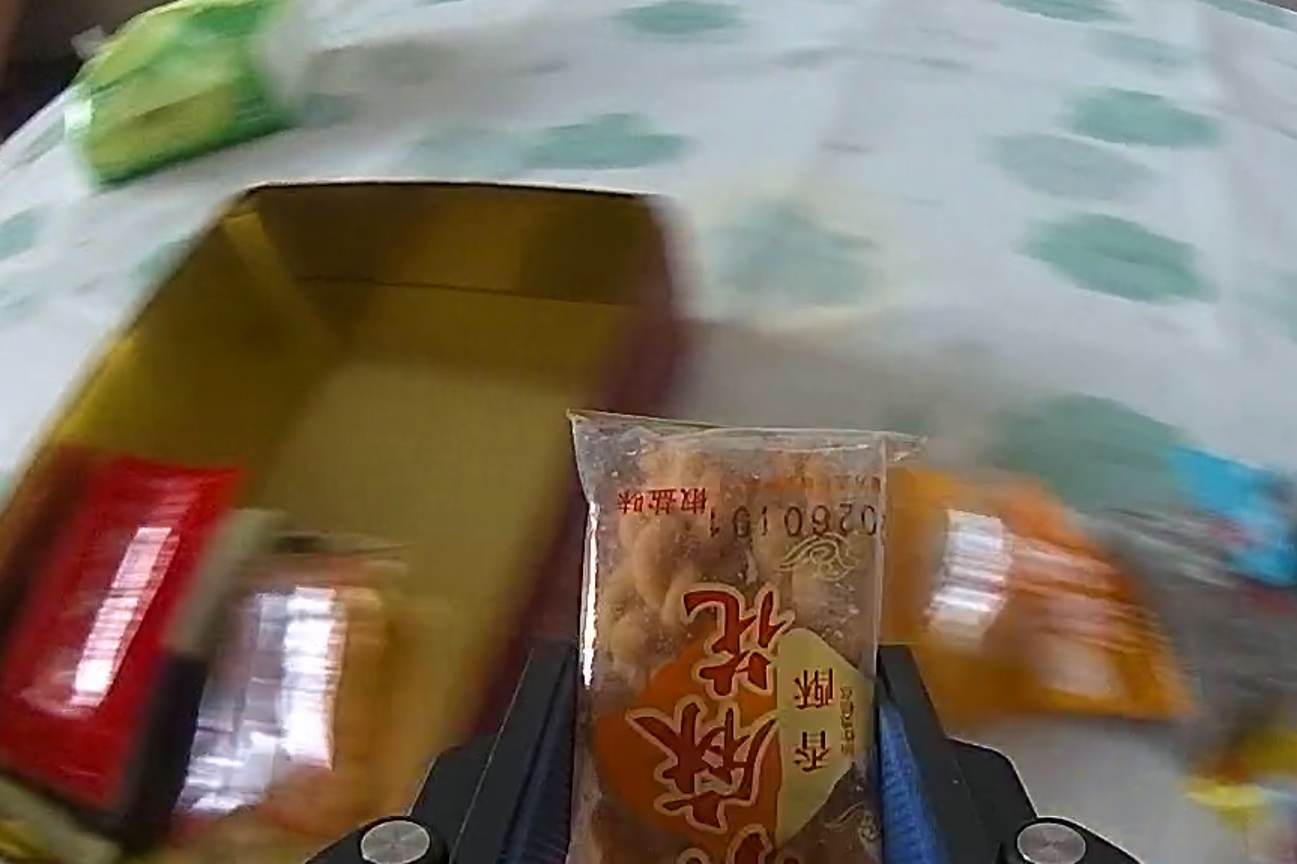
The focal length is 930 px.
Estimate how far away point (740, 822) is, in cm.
10.2
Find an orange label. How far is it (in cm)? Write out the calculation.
Location: (734, 741)
Edges: (648, 678), (824, 800)
Span in the image = sqrt((824 - 648)^2 + (800 - 678)^2) = 214 px
Physical span: about 2.6 cm
Depth = focal length * physical span / span in the image = 930 * 2.6 / 214 = 11.3 cm
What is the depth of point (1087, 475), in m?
0.249
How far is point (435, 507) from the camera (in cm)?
26.5
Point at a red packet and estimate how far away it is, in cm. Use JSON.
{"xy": [83, 654], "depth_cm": 20.6}
